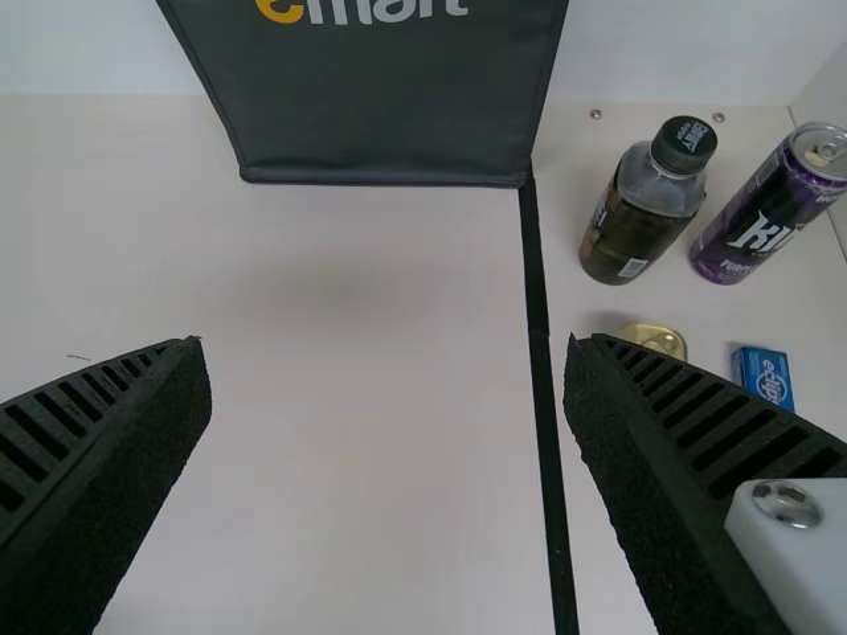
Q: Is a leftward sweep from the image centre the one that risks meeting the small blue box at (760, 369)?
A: no
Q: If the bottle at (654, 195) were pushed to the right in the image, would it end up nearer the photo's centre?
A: no
